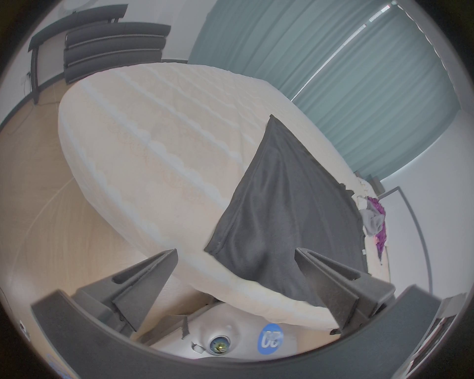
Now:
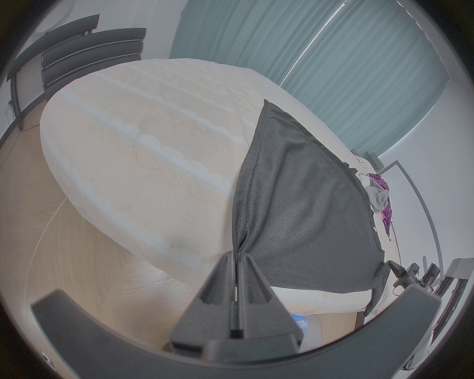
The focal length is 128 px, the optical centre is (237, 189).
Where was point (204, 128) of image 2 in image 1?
[206, 140]
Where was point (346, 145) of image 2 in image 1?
[350, 165]
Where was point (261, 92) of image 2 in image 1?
[269, 106]
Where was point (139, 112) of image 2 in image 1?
[152, 118]
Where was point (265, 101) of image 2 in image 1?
[271, 116]
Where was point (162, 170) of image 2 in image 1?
[165, 173]
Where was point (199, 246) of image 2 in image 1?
[185, 238]
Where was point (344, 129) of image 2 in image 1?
[350, 150]
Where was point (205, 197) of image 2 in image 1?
[196, 200]
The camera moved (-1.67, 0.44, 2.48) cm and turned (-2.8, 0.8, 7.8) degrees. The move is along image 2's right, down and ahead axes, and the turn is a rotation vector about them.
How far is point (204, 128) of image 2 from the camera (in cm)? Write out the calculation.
In image 1: (206, 140)
Lens distortion: too large to triangulate
Depth by eye ≈ 15.7 cm
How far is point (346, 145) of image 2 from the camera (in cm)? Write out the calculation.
In image 1: (350, 165)
Lens distortion: too large to triangulate
Depth by eye ≈ 139.6 cm
